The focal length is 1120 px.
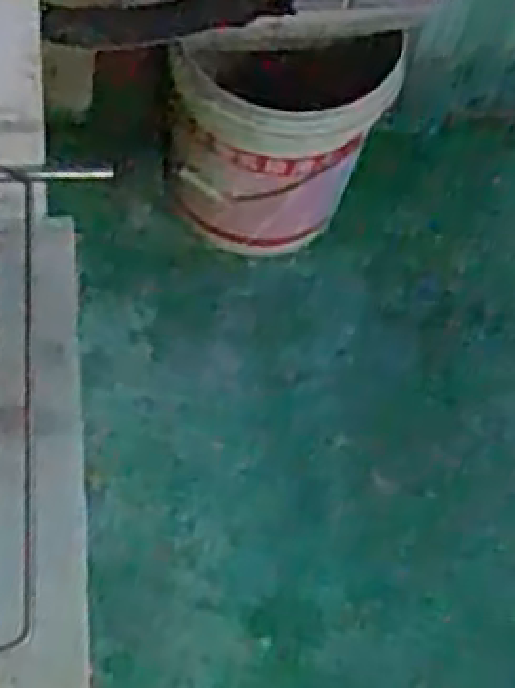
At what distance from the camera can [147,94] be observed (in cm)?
128.9

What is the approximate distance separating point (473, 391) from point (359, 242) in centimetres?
23.9

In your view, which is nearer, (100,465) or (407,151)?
(100,465)

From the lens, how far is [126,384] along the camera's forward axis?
139.2 centimetres

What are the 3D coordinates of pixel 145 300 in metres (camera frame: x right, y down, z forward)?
(-0.144, -0.056, 1.428)

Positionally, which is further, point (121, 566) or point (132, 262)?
point (132, 262)

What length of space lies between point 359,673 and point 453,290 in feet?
1.630

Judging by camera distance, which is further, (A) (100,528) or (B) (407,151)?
(B) (407,151)

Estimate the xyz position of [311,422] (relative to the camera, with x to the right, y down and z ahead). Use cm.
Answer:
(6.6, 9.9, 143.4)

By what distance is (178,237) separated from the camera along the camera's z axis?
1465 mm

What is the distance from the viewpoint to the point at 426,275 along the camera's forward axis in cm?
147.7

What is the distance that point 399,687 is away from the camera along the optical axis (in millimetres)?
1294

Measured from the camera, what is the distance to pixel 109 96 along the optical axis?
130.3 cm

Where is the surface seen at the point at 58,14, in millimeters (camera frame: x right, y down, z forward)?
(-169, -280, 934)

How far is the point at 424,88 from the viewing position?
1441 millimetres

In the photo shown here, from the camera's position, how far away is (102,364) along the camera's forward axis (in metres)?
1.391

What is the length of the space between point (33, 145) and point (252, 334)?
0.622 m

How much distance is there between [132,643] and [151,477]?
19.5 centimetres

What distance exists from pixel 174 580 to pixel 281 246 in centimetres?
44.7

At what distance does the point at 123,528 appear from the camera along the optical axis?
1.315 m

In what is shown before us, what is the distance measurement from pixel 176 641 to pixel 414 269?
1.836 ft
